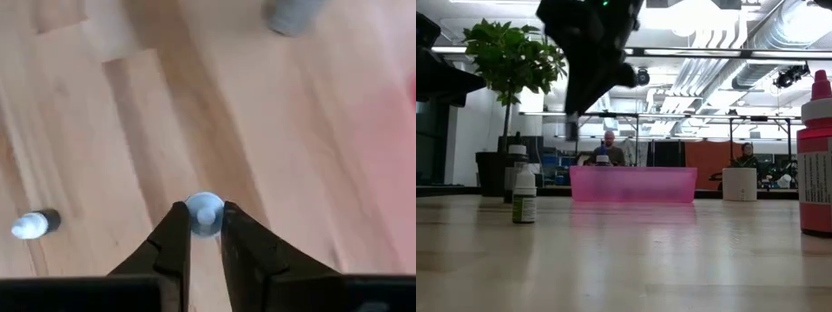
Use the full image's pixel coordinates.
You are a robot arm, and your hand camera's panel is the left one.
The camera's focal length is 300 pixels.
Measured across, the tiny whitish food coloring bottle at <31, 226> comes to 17 mm.
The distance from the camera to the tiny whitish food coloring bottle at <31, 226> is 194 mm.
